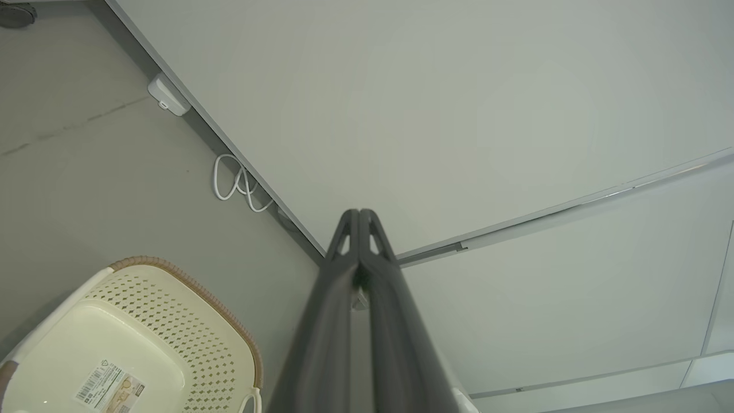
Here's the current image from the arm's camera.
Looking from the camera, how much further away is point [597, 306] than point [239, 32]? Point [597, 306] is farther by 46.6 cm.
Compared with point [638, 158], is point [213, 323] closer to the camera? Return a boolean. true
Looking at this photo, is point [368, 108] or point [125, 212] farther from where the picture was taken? I think point [368, 108].
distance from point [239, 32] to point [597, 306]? About 144.5 cm apart.
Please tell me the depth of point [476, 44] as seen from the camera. Its depth is about 56.1 cm.
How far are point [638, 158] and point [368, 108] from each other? That's roughly 69.4 cm.
